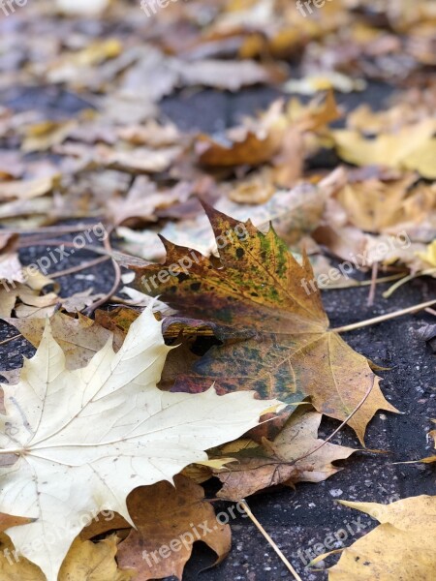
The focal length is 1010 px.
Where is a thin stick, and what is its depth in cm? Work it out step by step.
Position in the image: (339, 427)
Opposite edges: (293, 463), (373, 386)
Apparent span = sqrt((373 - 293)**2 + (463 - 386)**2) = 111 px
True span ~ 5.6 cm
Depth = focal length * true span / apparent span = 1010 * 5.6 / 111 = 51.0 cm
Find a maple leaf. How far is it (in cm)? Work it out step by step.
Position in the image: (264, 322)
Opposite edges: (164, 239), (369, 417)
Apparent span = sqrt((369 - 164)**2 + (417 - 239)**2) = 271 px
True span ~ 14.2 cm
Depth = focal length * true span / apparent span = 1010 * 14.2 / 271 = 52.9 cm
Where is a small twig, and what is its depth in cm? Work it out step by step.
Position in the image: (114, 285)
Opposite edges: (89, 316), (109, 237)
Apparent span = sqrt((109 - 89)**2 + (316 - 237)**2) = 81 px
True span ~ 4.5 cm
Depth = focal length * true span / apparent span = 1010 * 4.5 / 81 = 56.1 cm
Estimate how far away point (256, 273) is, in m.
0.53
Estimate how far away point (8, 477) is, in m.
0.46
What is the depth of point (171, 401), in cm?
47.0
